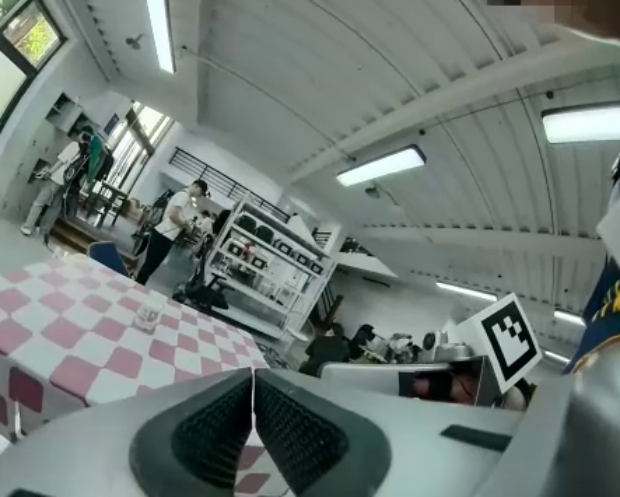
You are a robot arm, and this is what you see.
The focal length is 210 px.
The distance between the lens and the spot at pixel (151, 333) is 41.9 centimetres.
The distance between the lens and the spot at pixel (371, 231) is 460.9 centimetres.
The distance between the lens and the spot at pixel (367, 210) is 406.8 centimetres.
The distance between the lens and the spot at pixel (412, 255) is 471.7 centimetres.
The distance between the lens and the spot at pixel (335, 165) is 320.2 centimetres.
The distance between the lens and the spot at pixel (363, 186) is 340.2 centimetres.
